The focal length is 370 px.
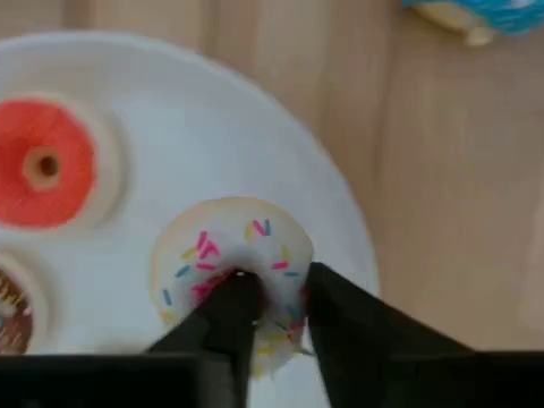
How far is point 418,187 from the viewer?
15.4 centimetres

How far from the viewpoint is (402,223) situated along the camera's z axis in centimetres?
15.6

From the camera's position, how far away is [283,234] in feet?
0.32

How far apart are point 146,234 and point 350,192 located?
8.2cm

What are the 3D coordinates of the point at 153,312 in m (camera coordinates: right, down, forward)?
(-0.048, 0.044, 0.145)

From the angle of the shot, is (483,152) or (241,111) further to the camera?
(483,152)

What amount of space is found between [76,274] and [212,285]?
0.08 m

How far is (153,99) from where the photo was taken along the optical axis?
0.420 feet

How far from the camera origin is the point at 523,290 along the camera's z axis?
168mm

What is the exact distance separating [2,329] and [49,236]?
0.117 feet

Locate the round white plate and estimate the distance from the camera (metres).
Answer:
(353, 245), 0.142 metres

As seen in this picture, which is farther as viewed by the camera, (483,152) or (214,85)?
(483,152)

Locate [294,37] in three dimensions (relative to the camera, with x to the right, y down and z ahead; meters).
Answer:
(0.008, -0.062, 0.139)

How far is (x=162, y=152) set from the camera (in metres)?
0.14

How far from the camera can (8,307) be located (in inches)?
4.67

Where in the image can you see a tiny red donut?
(30, 164)

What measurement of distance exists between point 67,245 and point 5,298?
1.07 inches

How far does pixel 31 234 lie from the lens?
132 millimetres
